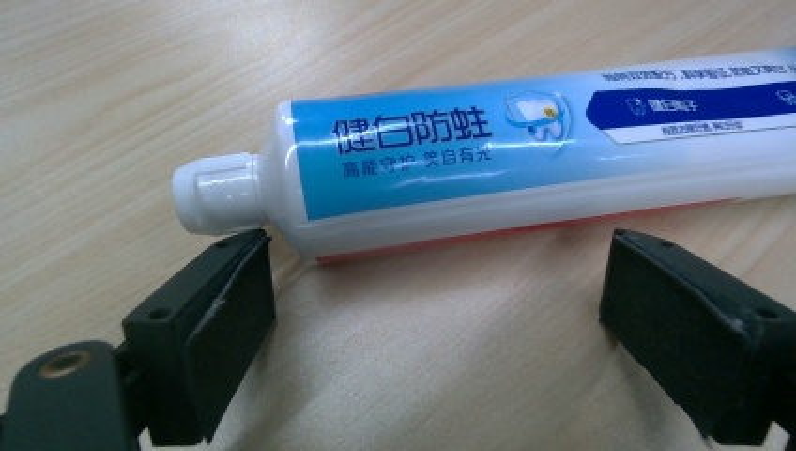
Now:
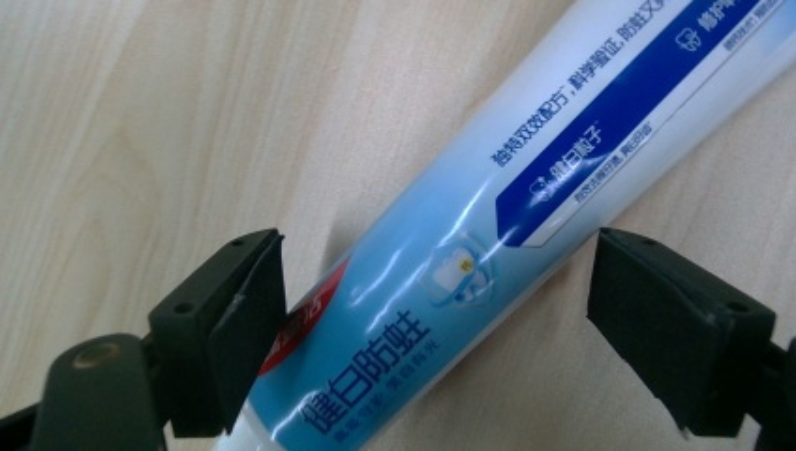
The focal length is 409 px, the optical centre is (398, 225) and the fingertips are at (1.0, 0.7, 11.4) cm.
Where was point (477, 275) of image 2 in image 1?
[555, 125]
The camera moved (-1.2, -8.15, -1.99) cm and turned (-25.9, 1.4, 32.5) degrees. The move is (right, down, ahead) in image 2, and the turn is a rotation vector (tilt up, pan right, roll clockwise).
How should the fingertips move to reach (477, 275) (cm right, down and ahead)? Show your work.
Same point in image 1: (555, 125)
Lens distortion: small
With the camera's turn undone = (555, 125) rotated by (25.9, -1.4, -32.5) degrees = (427, -200)
Parallax in y = -200 - 275 = -475 px
Pixels from centre = -200 - 225 = -425 px
Depth = (focal length × move down - pixels from centre × move ahead) / parallax = (409 × (-8.15) - (-425) × (-1.99)) / (-475) = (-3333.35 - 845.75) / (-475) = -4179.1 / (-475) = 8.8 cm
Right of the camera = (x - centre x) × depth / focal length = (477 - 398) × 8.8 / 409 = 1.7 cm
Down from the camera = (y - centre y) × depth / focal length = (275 - 225) × 8.8 / 409 = 1.1 cm
From the fingertips = (right, down, depth) - fingertips = (1.7, 1.1, 8.8) - (1.0, 0.7, 11.4) = (0.7, 0.4, -2.6) cm
Between the fingers? maybe
